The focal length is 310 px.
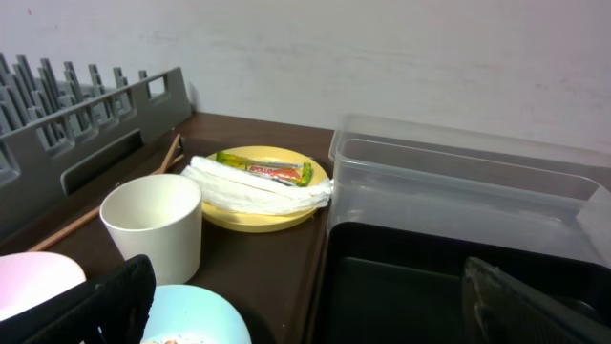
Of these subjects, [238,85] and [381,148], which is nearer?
[381,148]

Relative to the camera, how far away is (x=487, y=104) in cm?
54.0

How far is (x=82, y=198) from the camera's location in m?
0.374

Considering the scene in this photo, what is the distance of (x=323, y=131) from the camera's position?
61.3cm

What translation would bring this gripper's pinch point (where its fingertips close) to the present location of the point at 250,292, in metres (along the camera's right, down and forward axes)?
(-0.047, 0.076, 0.185)

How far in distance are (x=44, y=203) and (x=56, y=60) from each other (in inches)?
18.54

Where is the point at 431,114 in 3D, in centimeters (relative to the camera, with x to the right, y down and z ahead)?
(23.5, -10.4, 56.7)

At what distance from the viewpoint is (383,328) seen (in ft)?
0.852

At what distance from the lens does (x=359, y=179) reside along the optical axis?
1.228ft

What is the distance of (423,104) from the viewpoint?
562mm

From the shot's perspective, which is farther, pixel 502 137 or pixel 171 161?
pixel 502 137

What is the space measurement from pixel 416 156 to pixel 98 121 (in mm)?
433

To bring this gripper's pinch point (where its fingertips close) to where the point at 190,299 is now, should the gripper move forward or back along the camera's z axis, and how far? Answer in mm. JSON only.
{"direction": "forward", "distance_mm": 133}

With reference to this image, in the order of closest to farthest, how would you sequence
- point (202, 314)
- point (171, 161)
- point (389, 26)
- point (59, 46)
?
1. point (202, 314)
2. point (171, 161)
3. point (389, 26)
4. point (59, 46)

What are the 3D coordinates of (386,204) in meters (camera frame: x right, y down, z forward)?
(0.105, 0.042, 0.392)

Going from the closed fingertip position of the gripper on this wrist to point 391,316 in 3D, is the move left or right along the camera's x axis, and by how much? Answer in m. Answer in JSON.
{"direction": "right", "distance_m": 0.078}

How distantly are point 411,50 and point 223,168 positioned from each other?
1.216 ft

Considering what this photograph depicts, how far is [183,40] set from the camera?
1.925 ft

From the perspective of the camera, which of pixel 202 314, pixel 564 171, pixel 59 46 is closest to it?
pixel 202 314

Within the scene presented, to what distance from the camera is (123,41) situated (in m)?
0.609

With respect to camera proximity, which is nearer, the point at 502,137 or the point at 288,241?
the point at 288,241

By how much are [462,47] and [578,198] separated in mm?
279

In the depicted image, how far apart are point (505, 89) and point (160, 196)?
0.557 m

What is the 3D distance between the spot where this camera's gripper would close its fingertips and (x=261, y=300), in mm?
200

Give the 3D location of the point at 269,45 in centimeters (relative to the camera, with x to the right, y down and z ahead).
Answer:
(-6.0, -22.8, 56.3)

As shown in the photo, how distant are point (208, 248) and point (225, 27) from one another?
42.1 cm

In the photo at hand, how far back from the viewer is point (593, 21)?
0.457m
